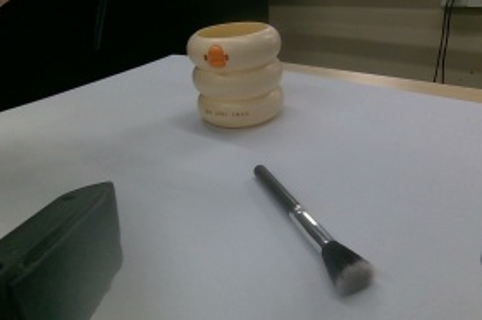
Q1. The cup — depth? Answer in a sentence.
A1. Seen from the camera, the cup lies at a depth of 0.383 m.

Q2. I'm curious how wide the cup is. Answer in a sentence.
A2. To fit around the cup, the fingers should spread 0.096 m.

